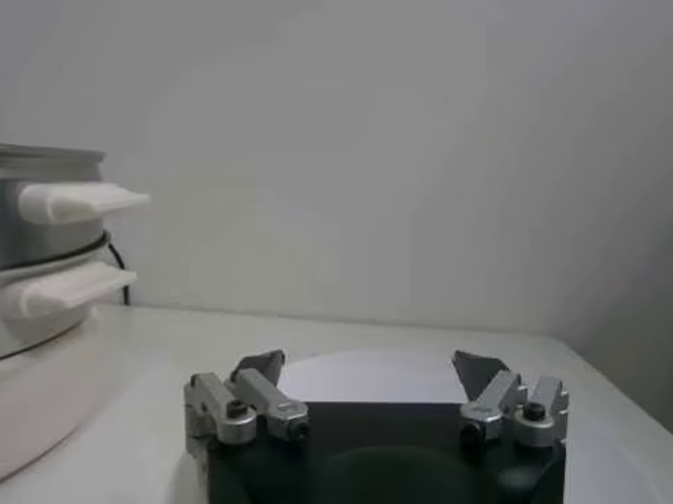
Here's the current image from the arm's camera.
Quick one: depth of point 624,63?
[A] 83 cm [B] 59 cm
[B]
From the camera, how far is point 122,380?
[A] 46 cm [B] 10 cm [C] 22 cm
[A]
Please tell me the depth of point 429,289 as seen from the camera.
[A] 66 cm [B] 128 cm
[A]
Find the distance between point 418,273 and the camera.
[A] 30 cm [B] 66 cm
[B]
distance camera point 565,204
[A] 63 cm [B] 35 cm [C] 114 cm [D] 205 cm
[A]
Which sits closer to the camera, point 147,323 or point 470,463, in this frame?
[A] point 470,463 [B] point 147,323
[A]
Length of the straight line joining point 470,463 and point 565,204?
[A] 172 cm [B] 101 cm [C] 292 cm [D] 59 cm
[D]
